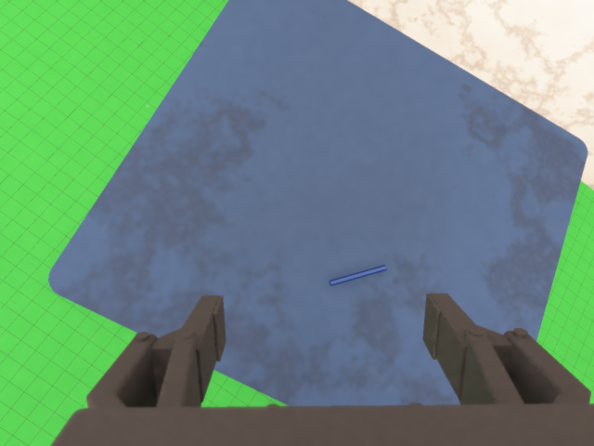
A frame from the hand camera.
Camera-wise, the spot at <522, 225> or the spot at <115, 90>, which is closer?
the spot at <115, 90>
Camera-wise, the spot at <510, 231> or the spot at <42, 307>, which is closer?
the spot at <42, 307>
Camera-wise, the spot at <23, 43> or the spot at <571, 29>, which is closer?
the spot at <23, 43>
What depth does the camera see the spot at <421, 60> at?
29.5 centimeters
